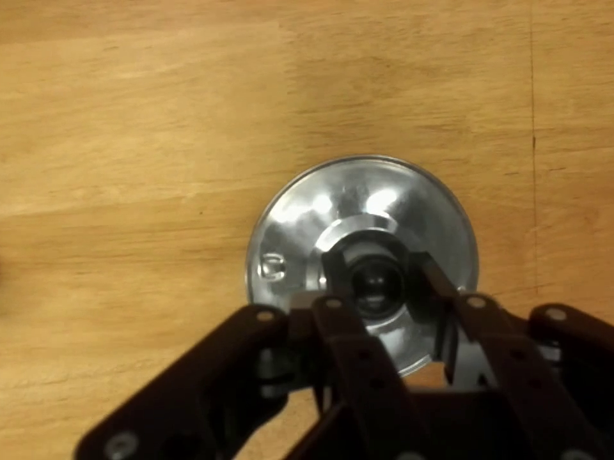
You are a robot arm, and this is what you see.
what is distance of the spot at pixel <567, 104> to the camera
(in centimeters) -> 24 centimeters.
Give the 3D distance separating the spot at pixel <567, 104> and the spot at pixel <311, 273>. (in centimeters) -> 16 centimeters.
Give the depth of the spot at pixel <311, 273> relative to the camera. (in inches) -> 7 inches.
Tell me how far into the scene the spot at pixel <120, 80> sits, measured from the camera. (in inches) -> 9 inches.
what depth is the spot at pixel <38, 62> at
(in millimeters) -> 214 millimeters.
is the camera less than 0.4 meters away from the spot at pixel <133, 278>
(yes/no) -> Yes.
